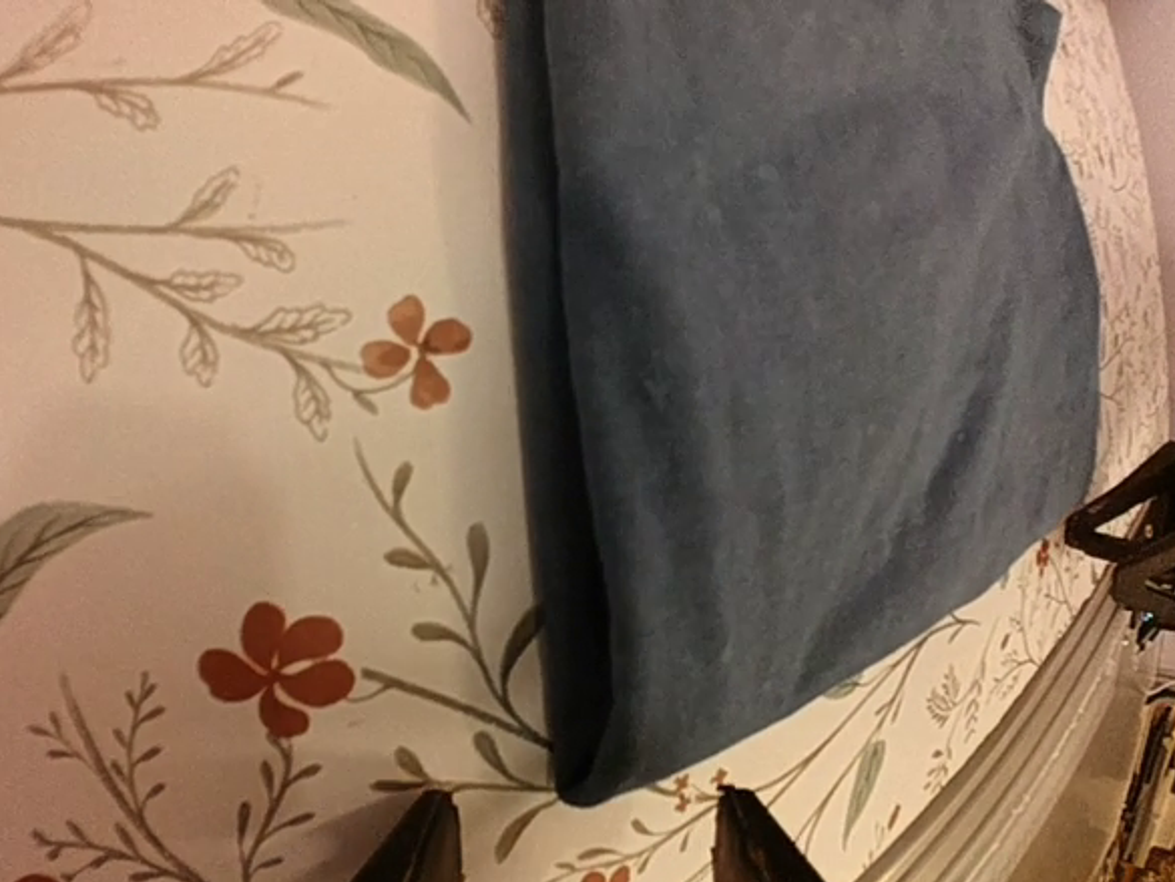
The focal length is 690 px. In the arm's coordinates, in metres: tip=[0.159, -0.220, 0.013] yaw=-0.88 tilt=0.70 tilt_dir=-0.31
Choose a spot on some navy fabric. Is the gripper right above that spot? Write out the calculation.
Navy fabric: at (802, 266)
Where the gripper would land: (538, 782)
Offset right in the picture ≈ 0.059 m
Offset up in the picture ≈ 0.089 m
Picture right, in the arm's axes = (cos(yaw), sin(yaw)) = (cos(-0.88), sin(-0.88)) = (0.637, -0.771)
Picture up, in the arm's axes = (-sin(yaw), cos(yaw)) = (0.771, 0.637)
Move = offset right × picture right + offset up × picture up = 0.059 × (0.637, -0.771) + 0.089 × (0.771, 0.637) = (0.106, 0.011) m
New position = tip + move = (0.159, -0.220) + (0.106, 0.011) = (0.265, -0.209) m
Length of the move = √(0.106² + 0.011²) = 0.107 m
Lined up (within 0.02 m)? 0.107 ≥ 0.02, so no
